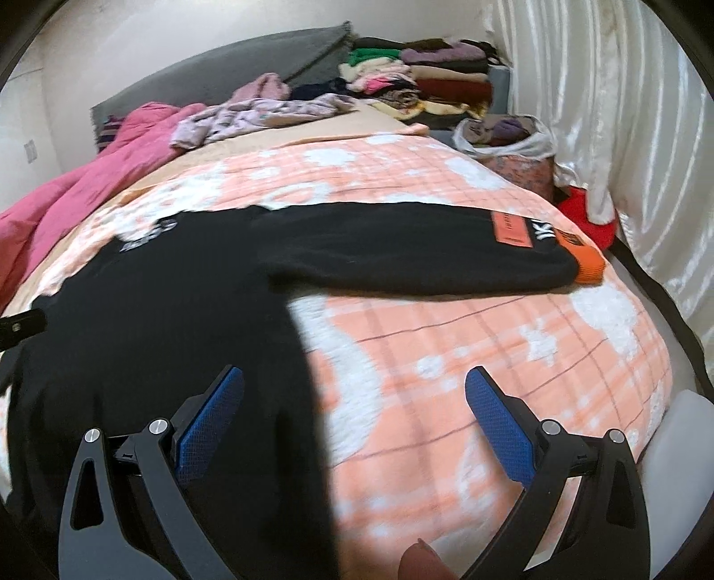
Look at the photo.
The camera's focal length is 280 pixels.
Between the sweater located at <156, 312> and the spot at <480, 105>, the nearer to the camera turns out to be the sweater located at <156, 312>.
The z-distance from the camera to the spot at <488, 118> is 117.4 cm.
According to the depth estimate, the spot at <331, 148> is 52.2 cm from the camera.
